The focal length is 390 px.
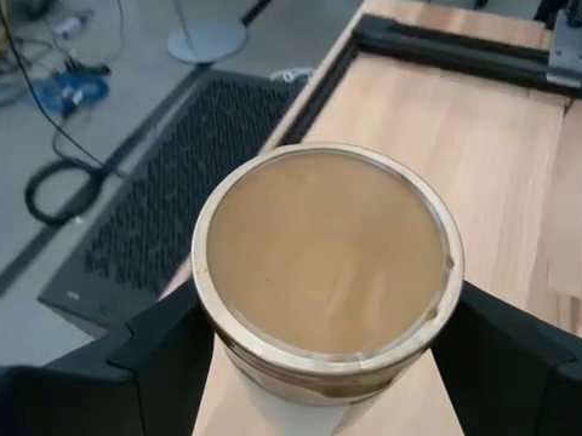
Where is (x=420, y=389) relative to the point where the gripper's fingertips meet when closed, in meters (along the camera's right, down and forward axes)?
(0.066, 0.080, 0.118)

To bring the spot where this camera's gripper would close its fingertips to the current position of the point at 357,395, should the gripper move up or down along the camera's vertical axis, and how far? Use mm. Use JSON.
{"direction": "down", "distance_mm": 17}

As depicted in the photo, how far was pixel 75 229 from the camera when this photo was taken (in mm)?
1384

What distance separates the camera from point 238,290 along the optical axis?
85mm

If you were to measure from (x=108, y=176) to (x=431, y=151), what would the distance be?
1453 millimetres

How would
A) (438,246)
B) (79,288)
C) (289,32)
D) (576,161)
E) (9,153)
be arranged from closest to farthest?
(438,246), (576,161), (79,288), (9,153), (289,32)

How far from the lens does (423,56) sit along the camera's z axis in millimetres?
622

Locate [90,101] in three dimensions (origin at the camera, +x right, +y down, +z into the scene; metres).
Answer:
(-0.916, -0.534, 1.780)

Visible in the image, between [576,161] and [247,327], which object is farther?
[576,161]

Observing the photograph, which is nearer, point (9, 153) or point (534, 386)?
point (534, 386)

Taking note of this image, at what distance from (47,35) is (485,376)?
2.673 m

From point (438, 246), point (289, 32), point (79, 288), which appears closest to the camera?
point (438, 246)

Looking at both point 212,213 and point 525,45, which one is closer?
point 212,213

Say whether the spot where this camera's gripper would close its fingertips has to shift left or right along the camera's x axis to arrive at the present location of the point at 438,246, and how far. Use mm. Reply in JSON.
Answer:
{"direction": "right", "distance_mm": 23}

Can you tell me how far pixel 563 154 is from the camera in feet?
1.682

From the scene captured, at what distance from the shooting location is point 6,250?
1.350m

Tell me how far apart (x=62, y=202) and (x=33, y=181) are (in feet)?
0.632

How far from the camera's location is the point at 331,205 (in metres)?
0.101

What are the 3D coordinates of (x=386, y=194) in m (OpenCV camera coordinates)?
(0.024, -0.006, 0.098)

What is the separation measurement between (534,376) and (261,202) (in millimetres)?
65

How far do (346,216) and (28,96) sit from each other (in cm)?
223.0

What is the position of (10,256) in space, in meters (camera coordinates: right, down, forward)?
(-0.969, 0.132, 1.333)

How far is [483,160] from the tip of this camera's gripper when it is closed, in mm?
268

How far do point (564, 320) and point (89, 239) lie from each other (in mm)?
666

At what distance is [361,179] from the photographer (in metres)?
0.101

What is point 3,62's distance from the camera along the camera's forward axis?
2018 millimetres

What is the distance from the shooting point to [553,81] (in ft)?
1.848
